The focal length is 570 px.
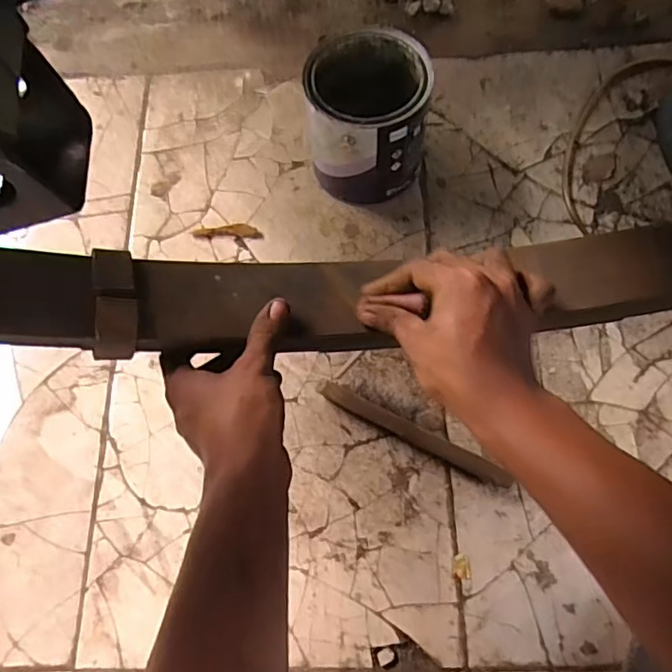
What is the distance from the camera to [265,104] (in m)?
0.830

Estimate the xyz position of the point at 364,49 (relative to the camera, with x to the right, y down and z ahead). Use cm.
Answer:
(3.4, -34.5, 68.4)

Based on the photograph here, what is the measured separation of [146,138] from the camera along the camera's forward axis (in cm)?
81.7

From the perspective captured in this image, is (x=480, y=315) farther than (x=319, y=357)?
No

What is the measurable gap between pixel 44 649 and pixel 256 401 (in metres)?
0.452

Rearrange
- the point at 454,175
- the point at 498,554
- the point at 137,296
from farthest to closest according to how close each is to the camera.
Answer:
the point at 454,175
the point at 498,554
the point at 137,296

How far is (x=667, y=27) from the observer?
82.3 centimetres

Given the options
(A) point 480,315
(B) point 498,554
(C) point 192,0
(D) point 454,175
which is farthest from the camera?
(C) point 192,0

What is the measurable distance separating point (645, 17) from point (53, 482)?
1.021 meters

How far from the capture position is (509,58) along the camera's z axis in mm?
832

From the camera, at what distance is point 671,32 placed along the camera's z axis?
815 millimetres

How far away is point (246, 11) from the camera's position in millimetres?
898

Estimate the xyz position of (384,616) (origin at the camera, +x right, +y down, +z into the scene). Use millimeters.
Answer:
(51, 291, 590)

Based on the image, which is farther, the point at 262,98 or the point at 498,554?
the point at 262,98

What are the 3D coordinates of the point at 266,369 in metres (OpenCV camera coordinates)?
(-0.046, 0.022, 0.378)

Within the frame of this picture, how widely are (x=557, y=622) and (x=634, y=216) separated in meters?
0.505

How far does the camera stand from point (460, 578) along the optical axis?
59.7 centimetres

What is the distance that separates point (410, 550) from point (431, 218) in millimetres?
415

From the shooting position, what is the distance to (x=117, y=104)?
0.843 metres

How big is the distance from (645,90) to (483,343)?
25.71 inches

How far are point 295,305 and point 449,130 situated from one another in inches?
19.60

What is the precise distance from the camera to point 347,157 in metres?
0.668

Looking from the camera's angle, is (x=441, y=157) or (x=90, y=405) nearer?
(x=90, y=405)
